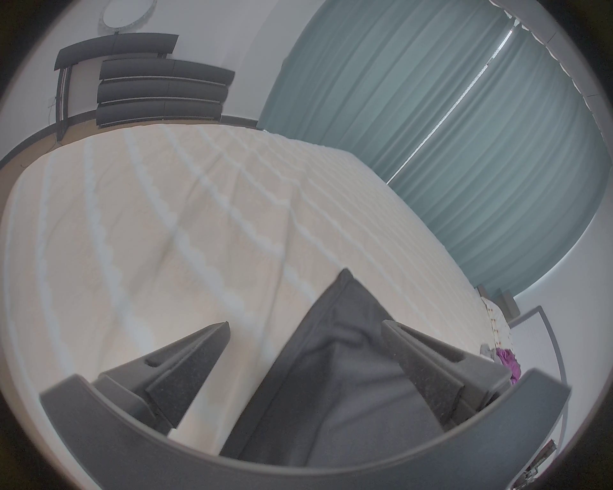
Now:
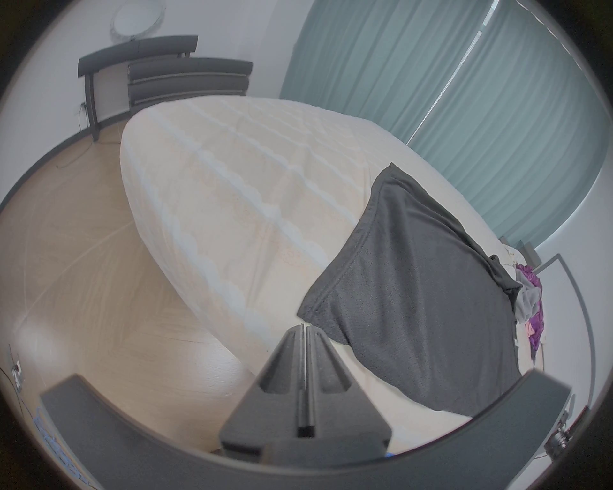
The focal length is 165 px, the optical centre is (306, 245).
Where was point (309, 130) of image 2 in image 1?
[181, 208]
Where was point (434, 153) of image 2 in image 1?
[417, 193]
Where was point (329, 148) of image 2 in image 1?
[185, 274]
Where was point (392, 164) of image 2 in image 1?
[344, 273]
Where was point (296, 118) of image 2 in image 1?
[187, 170]
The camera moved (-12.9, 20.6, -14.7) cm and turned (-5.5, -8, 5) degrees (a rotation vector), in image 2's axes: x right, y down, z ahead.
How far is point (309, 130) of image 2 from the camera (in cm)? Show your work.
Match in image 1: (181, 208)
Lens distortion: too large to triangulate
Estimated depth ≈ 31.8 cm
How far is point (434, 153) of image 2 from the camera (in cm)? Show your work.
Match in image 1: (417, 193)
Lens distortion: too large to triangulate
Estimated depth ≈ 109.8 cm
